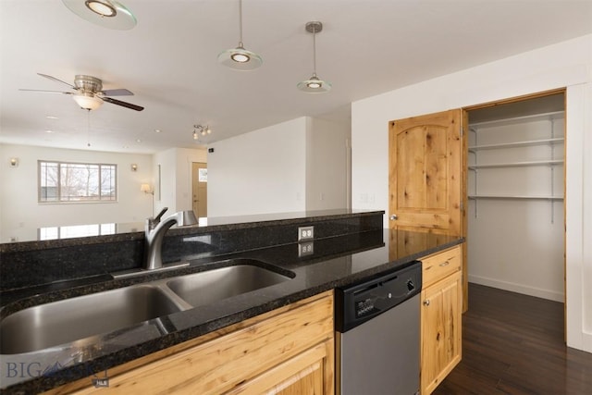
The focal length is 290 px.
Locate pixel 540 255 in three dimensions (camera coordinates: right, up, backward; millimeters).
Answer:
(2848, -678, -3328)

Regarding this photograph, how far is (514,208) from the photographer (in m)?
3.55

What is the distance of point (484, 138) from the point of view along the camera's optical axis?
372 centimetres

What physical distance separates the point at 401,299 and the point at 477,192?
315cm

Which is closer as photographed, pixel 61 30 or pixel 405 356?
pixel 405 356

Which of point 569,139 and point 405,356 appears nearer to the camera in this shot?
point 405,356

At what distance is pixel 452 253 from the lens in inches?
70.9

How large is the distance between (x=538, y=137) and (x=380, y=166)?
1.80 metres

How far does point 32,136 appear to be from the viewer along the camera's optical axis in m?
6.15

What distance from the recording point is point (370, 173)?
3.67 meters

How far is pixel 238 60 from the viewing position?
1.76 m

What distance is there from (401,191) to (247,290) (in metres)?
2.52

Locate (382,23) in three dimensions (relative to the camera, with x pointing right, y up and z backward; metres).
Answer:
(0.63, 1.27, -2.09)

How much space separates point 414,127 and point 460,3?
141 cm

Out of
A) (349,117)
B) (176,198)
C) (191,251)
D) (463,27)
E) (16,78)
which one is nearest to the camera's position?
(191,251)

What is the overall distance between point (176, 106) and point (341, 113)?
2463mm

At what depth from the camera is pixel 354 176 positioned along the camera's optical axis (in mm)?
3832

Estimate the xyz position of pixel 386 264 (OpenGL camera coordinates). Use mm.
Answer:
(399, -295, -1266)

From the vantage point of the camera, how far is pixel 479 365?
80.6 inches

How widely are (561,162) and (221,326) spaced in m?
3.92

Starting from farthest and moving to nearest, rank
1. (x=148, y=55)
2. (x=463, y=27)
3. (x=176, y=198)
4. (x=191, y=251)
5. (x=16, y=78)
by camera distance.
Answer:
1. (x=176, y=198)
2. (x=16, y=78)
3. (x=148, y=55)
4. (x=463, y=27)
5. (x=191, y=251)

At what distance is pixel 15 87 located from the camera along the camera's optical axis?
3.31 m

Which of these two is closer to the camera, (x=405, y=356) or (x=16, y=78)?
(x=405, y=356)
